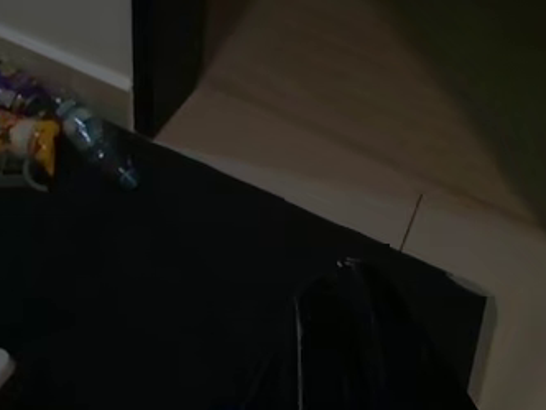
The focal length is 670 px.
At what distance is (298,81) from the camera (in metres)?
0.793

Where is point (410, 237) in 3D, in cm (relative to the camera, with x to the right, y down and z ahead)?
(14.3, 3.3, 69.6)

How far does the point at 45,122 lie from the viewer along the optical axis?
635mm

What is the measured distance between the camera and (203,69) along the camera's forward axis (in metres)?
0.778

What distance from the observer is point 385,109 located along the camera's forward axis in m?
0.791

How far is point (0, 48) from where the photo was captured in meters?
0.673

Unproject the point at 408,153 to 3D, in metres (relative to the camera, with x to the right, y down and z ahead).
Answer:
(0.155, -0.060, 0.759)

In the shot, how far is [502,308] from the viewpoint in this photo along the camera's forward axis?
2.179 ft

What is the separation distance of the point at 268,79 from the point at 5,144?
12.12 inches

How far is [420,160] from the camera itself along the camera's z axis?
758 millimetres

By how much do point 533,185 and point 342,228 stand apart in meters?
0.248

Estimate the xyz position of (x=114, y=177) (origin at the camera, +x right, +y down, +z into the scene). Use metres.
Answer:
(-0.153, -0.028, 0.649)

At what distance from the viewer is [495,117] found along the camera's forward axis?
2.656 feet

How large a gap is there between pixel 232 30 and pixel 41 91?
259 millimetres

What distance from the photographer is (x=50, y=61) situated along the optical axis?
660 mm
